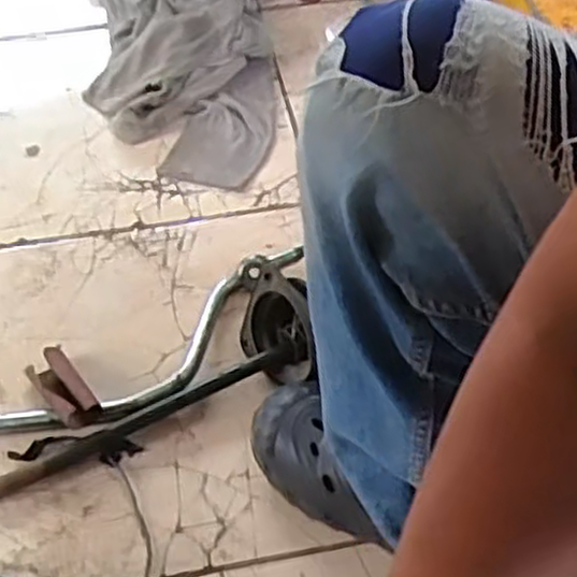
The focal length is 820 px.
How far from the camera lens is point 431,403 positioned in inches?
19.30

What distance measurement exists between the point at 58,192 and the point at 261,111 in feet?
0.890

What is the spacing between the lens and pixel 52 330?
818mm

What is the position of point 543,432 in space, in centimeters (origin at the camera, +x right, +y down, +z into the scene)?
(9.7, 5.5, 31.2)

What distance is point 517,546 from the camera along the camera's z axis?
0.320 meters

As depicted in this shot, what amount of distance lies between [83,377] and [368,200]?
1.522ft

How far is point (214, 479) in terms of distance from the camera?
73.3 cm

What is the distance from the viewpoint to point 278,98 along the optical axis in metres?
1.055

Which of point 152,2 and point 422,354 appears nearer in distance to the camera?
point 422,354

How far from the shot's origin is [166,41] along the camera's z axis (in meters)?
1.011

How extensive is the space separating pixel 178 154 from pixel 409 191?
0.636m

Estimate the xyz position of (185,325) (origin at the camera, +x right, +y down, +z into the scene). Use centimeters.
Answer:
(-10.5, 3.7, 83.4)

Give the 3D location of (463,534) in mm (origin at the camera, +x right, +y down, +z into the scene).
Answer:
(69, 97, 326)

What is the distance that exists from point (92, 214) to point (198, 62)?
24.4 cm

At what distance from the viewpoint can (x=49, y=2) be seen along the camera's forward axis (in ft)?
3.835

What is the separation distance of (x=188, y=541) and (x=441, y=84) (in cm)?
47.7

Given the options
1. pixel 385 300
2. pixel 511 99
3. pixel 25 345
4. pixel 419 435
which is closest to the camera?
pixel 511 99

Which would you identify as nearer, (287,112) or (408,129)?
(408,129)

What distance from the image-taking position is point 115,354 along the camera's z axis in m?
0.804

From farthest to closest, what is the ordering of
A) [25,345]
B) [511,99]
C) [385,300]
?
[25,345] > [385,300] > [511,99]

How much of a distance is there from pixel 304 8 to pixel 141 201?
0.429 metres

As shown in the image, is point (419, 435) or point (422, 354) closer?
point (422, 354)

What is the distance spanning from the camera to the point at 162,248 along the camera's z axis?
89.8 cm
